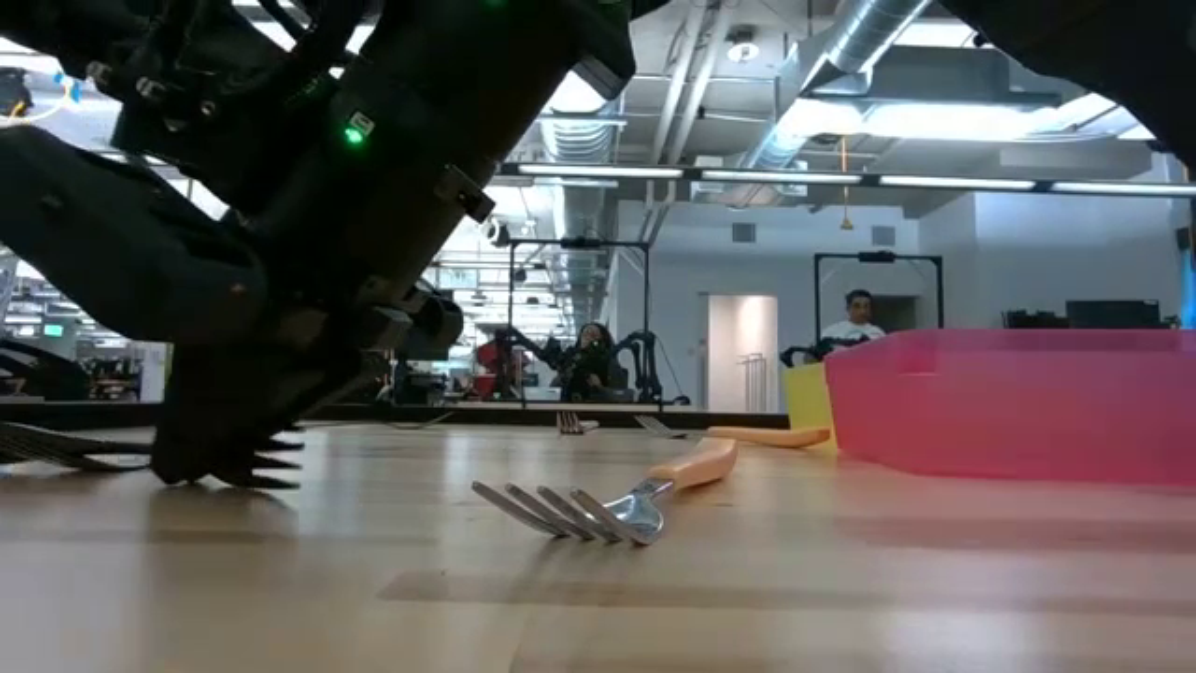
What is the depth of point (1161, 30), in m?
0.289
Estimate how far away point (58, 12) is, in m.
0.355
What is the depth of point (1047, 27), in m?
0.308
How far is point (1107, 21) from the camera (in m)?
0.294
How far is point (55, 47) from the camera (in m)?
0.370
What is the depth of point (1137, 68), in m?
0.312
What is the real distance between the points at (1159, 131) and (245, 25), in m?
0.537
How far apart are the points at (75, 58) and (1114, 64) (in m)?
0.593
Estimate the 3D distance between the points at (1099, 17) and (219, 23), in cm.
48.6
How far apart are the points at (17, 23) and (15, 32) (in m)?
0.008
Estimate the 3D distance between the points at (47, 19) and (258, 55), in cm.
11.0
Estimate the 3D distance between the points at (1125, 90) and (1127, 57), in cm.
2.5
